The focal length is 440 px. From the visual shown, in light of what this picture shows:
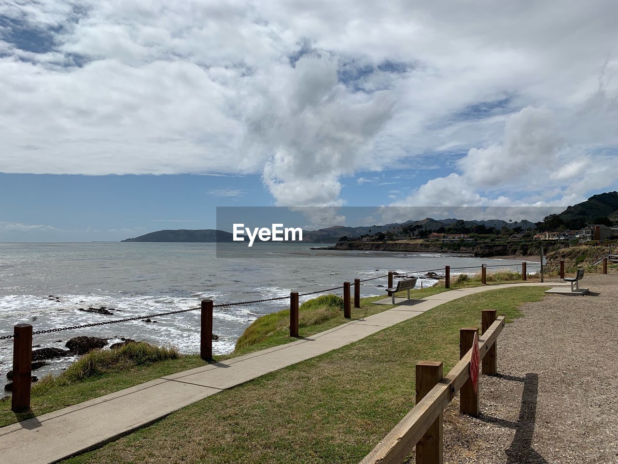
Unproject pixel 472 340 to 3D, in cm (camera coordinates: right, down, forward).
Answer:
(178, 118, 484)

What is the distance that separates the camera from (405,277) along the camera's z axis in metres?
32.6

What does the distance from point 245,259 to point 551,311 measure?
69.5m

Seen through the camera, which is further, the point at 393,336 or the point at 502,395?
the point at 393,336

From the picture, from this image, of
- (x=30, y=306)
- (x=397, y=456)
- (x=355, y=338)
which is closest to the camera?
(x=397, y=456)

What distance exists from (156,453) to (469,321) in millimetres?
7709

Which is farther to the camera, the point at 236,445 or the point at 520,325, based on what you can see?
the point at 520,325

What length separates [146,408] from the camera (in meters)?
4.82

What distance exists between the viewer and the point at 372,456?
2248 mm

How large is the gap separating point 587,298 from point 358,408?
36.7 ft

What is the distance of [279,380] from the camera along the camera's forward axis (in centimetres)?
582

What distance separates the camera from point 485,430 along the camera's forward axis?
13.9ft

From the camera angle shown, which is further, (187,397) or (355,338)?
(355,338)

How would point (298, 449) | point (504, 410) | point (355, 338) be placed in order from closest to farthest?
point (298, 449) → point (504, 410) → point (355, 338)

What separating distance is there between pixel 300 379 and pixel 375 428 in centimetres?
175

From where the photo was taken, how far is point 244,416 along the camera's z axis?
179 inches

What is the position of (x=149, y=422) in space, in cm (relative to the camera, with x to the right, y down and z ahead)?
(-158, 189, 441)

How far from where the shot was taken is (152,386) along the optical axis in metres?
5.64

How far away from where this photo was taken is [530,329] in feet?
29.0

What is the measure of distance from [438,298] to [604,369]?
8.77 meters

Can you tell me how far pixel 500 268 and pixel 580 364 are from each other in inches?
1610

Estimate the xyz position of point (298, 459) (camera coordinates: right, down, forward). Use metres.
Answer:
(-0.08, 1.86, 3.64)

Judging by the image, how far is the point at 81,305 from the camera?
75.3 feet
